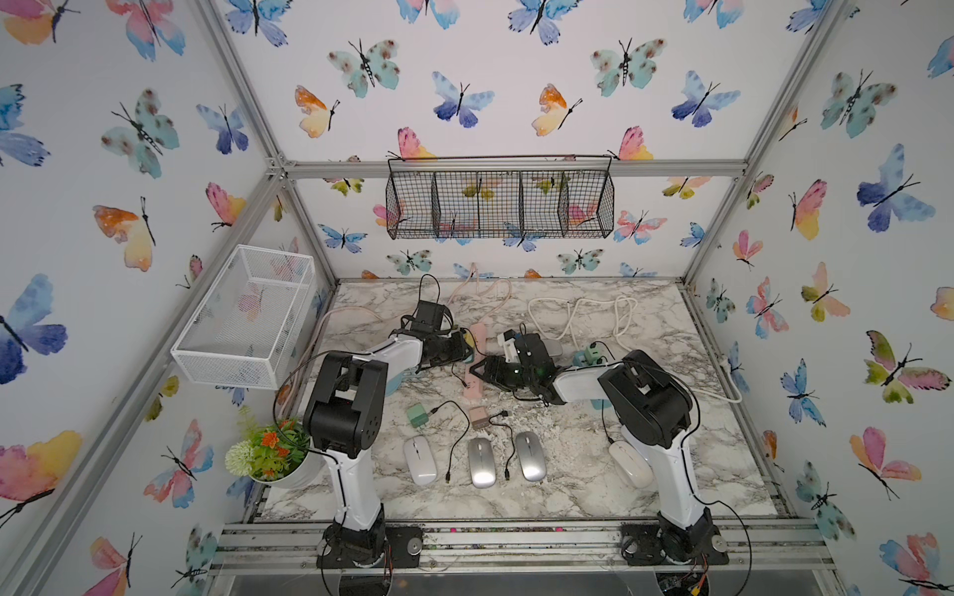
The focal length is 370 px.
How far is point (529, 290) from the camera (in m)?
1.215
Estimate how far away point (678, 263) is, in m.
1.213
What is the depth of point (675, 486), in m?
0.611
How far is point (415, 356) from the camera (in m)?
0.713
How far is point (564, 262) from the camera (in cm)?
123.6
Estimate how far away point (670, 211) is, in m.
1.068
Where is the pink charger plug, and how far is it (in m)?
(479, 416), 0.912 m
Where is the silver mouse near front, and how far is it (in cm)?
(481, 457), 84.9 cm
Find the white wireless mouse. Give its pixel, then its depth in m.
(420, 459), 0.846 m
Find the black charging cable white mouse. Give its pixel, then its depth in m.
(448, 475), 0.845 m
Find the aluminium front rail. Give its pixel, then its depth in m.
(760, 547), 0.762 m
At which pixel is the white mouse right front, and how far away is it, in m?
(630, 464), 0.844 m
